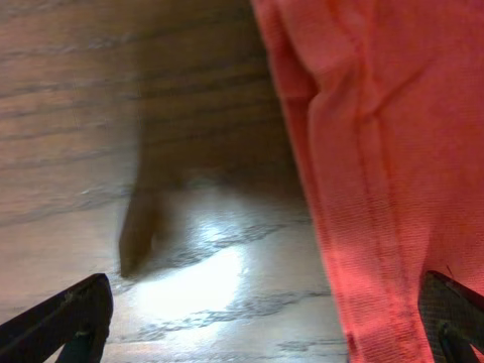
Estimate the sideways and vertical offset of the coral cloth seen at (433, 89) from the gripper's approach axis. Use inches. Move the gripper 1.7 inches to the right and 2.3 inches up.
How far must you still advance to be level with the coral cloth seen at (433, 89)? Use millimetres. Approximately 11 millimetres.
